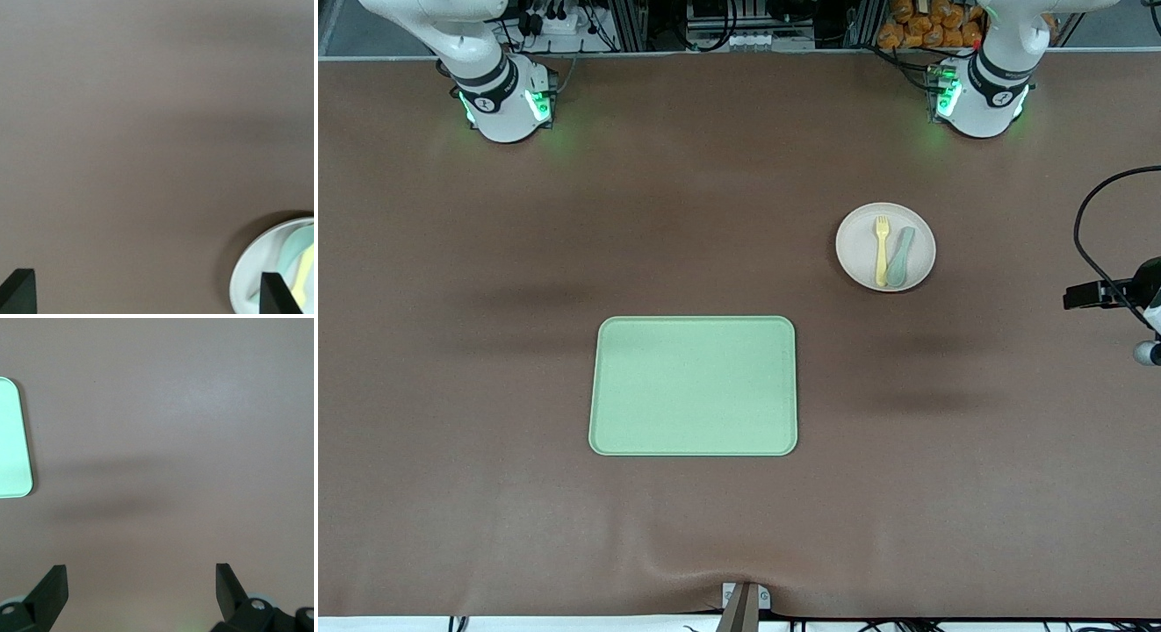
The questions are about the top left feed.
**Distance from the jaw tips to the fork located at x=308, y=265 along the approach axis?**
0.324 meters

**Horizontal alignment with the fork located at x=308, y=265 requires moving which way, left or right?**
right

